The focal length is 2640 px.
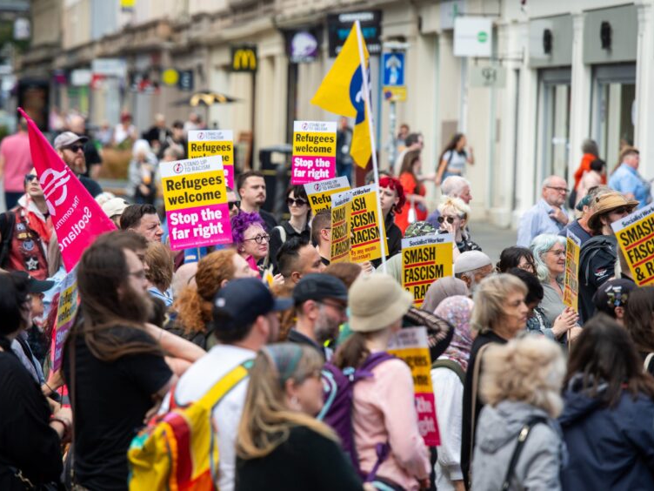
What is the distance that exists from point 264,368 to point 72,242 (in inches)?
308

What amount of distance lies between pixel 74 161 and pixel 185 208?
3.33 metres

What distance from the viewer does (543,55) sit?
45.4 metres

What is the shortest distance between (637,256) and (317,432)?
686cm

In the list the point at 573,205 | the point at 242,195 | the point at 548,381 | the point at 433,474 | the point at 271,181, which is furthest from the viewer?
the point at 271,181

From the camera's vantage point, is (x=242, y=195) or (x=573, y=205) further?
(x=573, y=205)

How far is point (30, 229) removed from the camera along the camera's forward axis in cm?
1975

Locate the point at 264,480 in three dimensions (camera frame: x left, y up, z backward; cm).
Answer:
(21, -78, -873)

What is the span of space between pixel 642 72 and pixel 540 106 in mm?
8940

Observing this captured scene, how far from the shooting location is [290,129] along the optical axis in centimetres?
7760

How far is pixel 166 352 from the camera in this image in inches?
428

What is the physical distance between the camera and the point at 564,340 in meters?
15.6

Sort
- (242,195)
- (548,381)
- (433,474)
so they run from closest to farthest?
(548,381)
(433,474)
(242,195)

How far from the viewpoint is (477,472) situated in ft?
32.3

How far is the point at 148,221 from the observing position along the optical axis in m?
17.5

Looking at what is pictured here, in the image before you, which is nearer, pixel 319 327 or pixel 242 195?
pixel 319 327

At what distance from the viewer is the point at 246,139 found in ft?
237

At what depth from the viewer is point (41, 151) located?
17.6 m

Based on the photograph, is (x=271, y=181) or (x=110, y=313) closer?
(x=110, y=313)

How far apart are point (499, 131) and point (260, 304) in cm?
3954

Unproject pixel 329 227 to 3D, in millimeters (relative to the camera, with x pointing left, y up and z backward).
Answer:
(-15, 121, -17897)

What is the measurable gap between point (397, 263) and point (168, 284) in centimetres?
247

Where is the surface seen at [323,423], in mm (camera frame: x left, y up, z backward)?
(13, -596, -8834)
